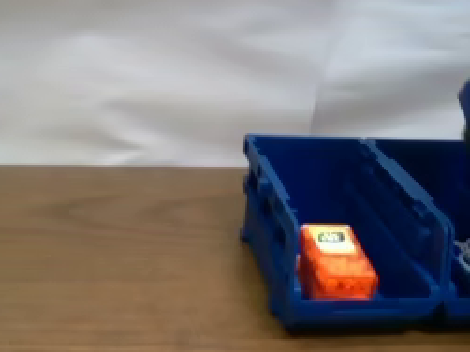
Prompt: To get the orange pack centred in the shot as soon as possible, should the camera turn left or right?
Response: right

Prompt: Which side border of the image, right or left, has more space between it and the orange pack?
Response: left

